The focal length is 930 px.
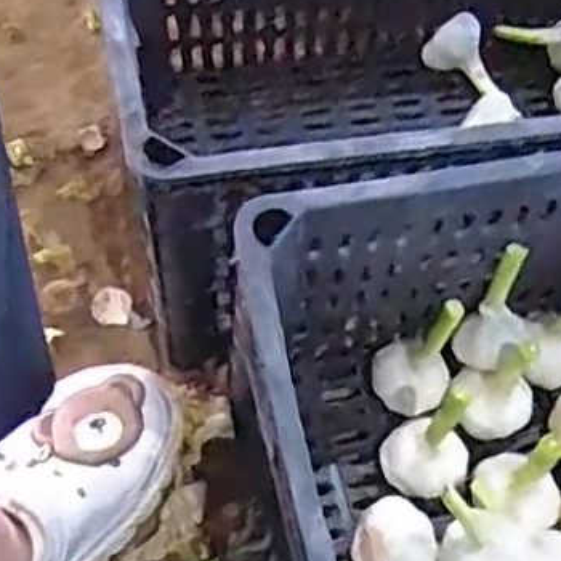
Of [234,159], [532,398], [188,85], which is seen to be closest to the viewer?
[234,159]

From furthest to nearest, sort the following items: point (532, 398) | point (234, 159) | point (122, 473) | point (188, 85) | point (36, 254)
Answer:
1. point (188, 85)
2. point (36, 254)
3. point (532, 398)
4. point (122, 473)
5. point (234, 159)

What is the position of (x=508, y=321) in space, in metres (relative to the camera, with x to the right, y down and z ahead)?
(0.157, 0.028, 0.641)

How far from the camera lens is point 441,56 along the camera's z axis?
81.8 cm

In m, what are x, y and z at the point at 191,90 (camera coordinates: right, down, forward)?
(-0.079, -0.168, 0.841)

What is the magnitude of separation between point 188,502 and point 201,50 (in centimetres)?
39.1

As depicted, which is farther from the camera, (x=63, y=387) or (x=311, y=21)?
(x=311, y=21)

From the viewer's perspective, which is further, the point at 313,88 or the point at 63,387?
the point at 313,88

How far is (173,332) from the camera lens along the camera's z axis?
64.9 cm

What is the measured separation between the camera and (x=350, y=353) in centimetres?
68.5

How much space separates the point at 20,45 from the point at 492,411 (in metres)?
0.56

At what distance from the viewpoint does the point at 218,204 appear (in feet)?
1.81

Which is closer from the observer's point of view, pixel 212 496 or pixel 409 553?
pixel 409 553

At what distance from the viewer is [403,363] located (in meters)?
0.66

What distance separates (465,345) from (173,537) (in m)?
0.24

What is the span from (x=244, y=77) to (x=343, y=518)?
0.41 metres

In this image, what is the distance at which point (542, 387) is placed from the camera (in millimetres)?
677

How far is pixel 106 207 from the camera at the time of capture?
80.1 centimetres

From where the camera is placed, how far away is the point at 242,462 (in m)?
0.66

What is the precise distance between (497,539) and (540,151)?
0.778ft

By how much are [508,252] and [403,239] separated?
0.07m

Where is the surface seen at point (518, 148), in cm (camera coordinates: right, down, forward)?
(13.7, -7.6, 54.2)

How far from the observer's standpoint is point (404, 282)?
0.60m
